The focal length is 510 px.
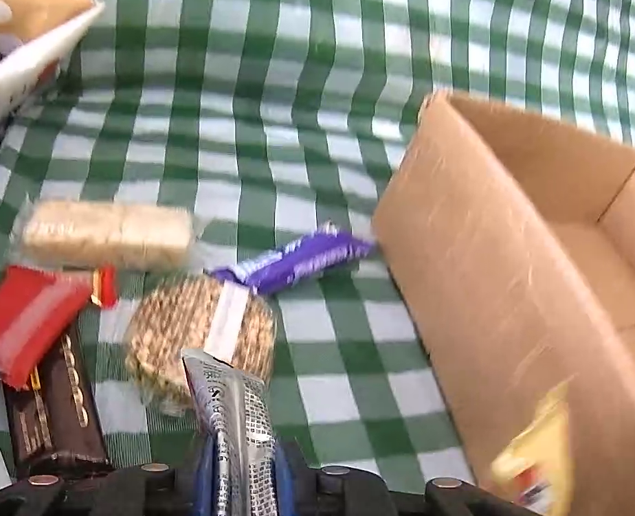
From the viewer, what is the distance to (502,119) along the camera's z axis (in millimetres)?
368

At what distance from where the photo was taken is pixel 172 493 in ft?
0.299

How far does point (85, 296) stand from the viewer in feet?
0.885

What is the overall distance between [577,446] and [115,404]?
0.774 feet

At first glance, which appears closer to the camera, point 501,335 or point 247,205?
point 501,335

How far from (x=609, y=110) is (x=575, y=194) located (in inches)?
12.01

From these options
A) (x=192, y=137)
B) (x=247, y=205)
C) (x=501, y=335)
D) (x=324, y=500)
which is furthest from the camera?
(x=192, y=137)

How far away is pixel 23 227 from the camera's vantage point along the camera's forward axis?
0.286 meters

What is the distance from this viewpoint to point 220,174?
0.404 meters

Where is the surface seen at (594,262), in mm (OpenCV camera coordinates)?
(270, -4, 445)

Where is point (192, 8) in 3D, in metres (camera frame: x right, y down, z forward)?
(-0.106, -0.232, 0.420)

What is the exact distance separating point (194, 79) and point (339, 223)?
220 mm

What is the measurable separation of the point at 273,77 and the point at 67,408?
1.260 feet

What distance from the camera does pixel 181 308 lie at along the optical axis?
0.269m

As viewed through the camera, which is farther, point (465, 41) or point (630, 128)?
point (630, 128)

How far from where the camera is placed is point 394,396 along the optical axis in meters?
0.309

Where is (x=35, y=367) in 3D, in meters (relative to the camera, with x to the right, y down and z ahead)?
(-0.144, 0.054, 0.230)

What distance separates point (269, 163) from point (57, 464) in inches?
12.41

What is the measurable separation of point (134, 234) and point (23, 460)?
156 mm

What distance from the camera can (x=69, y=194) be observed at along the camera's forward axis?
1.142 feet

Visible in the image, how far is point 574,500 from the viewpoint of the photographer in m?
0.205

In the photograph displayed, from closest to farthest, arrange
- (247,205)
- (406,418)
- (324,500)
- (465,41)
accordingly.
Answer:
1. (324,500)
2. (406,418)
3. (247,205)
4. (465,41)

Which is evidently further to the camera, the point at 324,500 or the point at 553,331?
the point at 553,331
